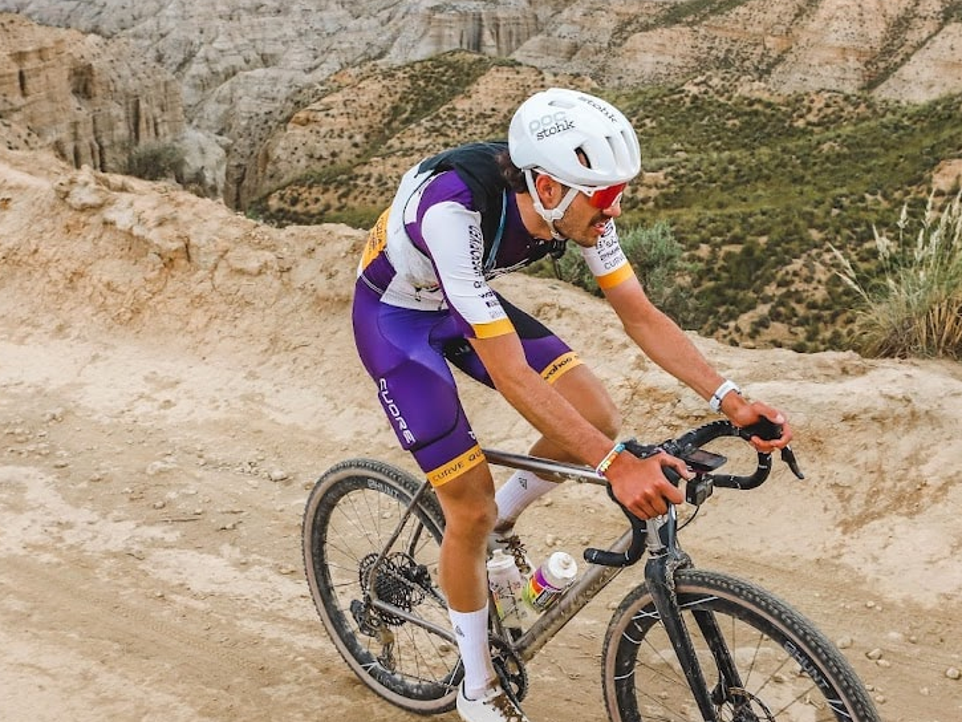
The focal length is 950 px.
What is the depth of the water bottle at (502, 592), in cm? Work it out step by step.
Opposite edges: (501, 549), (510, 626)
Physical size ~ 30.9 cm
Size in pixels = sqrt((510 - 501)**2 + (626 - 549)**2) = 78 px
Distance = focal length * physical size / size in pixels = 950 * 30.9 / 78 = 376.3 cm
